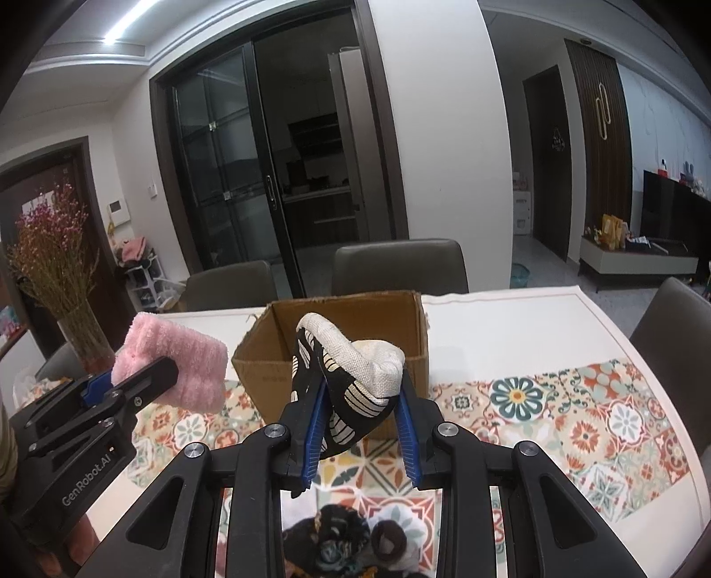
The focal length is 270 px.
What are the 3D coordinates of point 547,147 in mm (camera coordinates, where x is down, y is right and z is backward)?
(-1801, 2135, -2175)

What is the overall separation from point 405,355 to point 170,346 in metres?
0.360

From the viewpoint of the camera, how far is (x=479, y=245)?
1.379 meters

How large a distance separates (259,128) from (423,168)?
0.967m

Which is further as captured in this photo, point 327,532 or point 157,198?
point 157,198

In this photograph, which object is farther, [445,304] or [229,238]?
[229,238]

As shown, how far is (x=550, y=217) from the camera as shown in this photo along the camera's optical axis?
2466 mm

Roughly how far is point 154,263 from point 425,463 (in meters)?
2.279

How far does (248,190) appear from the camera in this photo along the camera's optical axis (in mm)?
1508

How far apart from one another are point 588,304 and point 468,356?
383mm

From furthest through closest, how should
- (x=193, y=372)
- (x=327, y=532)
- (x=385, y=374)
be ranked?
(x=327, y=532), (x=193, y=372), (x=385, y=374)

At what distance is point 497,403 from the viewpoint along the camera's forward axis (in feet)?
1.169

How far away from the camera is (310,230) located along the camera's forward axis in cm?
348.8

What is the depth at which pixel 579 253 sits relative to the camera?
6.482ft

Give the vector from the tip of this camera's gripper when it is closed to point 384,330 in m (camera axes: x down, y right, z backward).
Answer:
(0.001, 0.037, -0.289)

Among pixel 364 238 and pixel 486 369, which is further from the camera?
pixel 364 238

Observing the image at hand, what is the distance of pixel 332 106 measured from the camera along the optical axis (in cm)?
274.3

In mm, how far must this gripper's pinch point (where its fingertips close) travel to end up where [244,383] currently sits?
245

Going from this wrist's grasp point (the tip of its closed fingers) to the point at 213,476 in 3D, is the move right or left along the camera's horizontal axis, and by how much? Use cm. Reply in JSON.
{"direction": "left", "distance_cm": 4.3}

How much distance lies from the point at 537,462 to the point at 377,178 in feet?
5.294

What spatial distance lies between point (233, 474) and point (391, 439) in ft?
1.059

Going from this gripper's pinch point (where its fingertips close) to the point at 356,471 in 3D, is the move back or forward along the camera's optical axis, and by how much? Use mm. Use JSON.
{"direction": "forward", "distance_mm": 179}

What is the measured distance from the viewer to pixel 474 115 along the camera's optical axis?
40.43 inches

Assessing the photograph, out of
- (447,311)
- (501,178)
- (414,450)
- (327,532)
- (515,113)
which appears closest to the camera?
(414,450)

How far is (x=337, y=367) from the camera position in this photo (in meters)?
0.100

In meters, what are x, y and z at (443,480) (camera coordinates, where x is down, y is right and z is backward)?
(0.049, 0.023, -0.063)

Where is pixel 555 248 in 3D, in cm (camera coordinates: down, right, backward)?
(-65.2, 221.1, -247.9)
